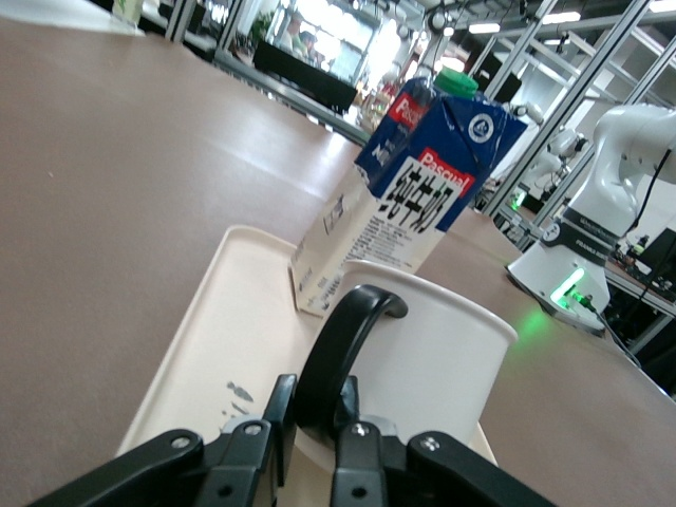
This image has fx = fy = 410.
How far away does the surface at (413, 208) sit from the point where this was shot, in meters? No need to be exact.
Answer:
0.30
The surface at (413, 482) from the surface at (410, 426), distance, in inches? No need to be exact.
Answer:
2
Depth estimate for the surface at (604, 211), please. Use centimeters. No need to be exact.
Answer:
74
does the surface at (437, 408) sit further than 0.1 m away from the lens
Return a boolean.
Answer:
True
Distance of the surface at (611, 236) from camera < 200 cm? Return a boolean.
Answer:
True
